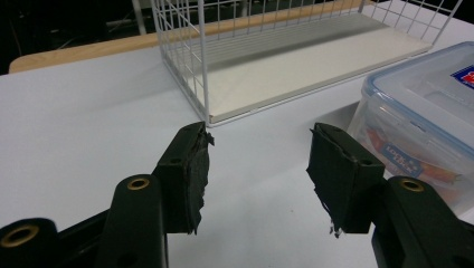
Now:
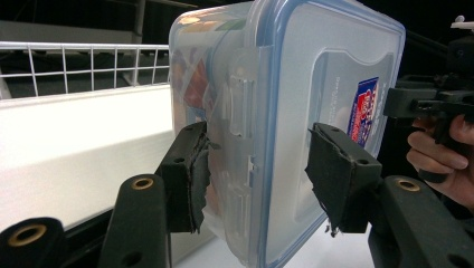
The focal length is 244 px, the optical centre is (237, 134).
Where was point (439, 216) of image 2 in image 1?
on the gripper
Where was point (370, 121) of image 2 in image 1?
out of view
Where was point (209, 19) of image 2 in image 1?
out of view
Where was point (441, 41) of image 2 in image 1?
out of view
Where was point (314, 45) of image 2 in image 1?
out of view
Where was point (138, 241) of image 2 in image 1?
on the gripper
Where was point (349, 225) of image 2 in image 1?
on the gripper
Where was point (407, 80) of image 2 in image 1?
out of view
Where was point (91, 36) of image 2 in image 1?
out of view
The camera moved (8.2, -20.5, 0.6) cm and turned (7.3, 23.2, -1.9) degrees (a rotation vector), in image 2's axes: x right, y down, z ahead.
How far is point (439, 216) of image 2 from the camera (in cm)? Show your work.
Same point in image 1: it moves with the camera, so can't triangulate
Depth ≈ 5.7 cm
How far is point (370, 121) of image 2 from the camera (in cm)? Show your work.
Same point in image 1: out of view, so can't triangulate
Depth ≈ 20.9 cm
